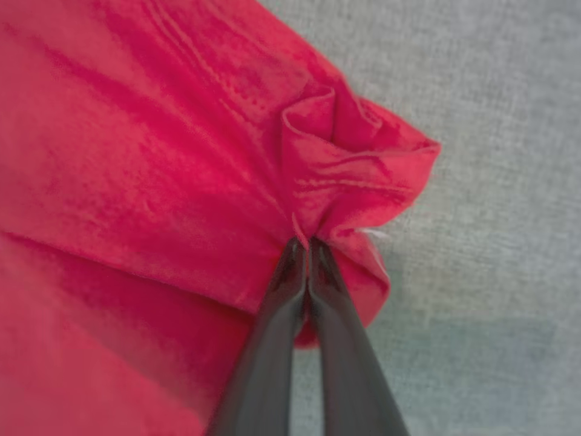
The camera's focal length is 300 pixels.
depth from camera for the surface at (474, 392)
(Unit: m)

0.101 m

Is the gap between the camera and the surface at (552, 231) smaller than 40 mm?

Nope

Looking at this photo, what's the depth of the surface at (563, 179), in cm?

8.3 cm

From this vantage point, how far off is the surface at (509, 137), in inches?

3.2 in

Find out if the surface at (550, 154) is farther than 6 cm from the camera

Yep

